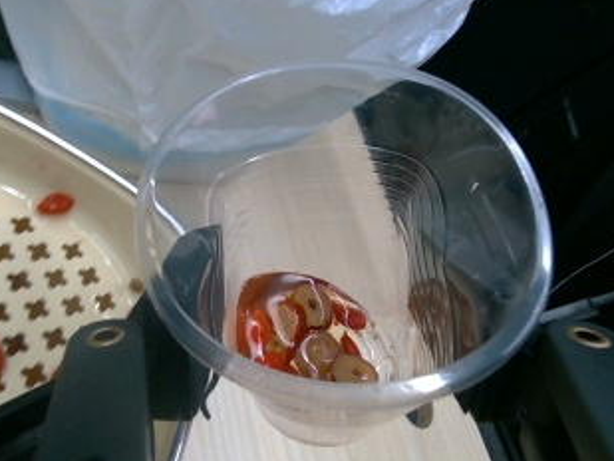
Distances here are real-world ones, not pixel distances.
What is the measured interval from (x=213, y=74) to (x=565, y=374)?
188 millimetres

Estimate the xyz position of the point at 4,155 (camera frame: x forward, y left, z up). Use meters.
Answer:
(0.138, 0.102, 0.025)

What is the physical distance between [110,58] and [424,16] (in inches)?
5.92

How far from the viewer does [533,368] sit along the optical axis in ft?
0.247

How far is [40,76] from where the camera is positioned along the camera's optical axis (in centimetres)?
23.4

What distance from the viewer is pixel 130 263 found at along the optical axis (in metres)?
0.159

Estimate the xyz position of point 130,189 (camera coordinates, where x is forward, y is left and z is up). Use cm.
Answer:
(15.2, 6.4, 1.5)

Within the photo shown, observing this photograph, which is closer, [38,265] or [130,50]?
[38,265]

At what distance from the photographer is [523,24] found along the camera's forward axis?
1411mm

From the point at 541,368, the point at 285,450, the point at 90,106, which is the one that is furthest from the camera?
the point at 285,450

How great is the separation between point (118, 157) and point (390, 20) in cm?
18.7

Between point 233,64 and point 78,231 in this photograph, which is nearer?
point 78,231

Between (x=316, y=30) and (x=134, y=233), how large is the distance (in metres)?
0.110

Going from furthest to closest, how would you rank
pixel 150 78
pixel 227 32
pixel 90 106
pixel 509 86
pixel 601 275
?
pixel 601 275 → pixel 509 86 → pixel 90 106 → pixel 150 78 → pixel 227 32

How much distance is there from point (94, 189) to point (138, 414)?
0.387ft

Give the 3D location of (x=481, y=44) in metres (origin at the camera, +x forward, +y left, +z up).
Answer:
(1.501, -0.591, 0.633)

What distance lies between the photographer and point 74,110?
23.8cm

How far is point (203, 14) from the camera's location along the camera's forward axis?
0.574ft

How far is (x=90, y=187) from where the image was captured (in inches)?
5.90

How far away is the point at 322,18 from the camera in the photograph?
0.573 ft

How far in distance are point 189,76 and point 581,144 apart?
173.9 centimetres

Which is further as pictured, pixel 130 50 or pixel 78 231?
pixel 130 50

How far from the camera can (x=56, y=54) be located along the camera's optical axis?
0.223 metres
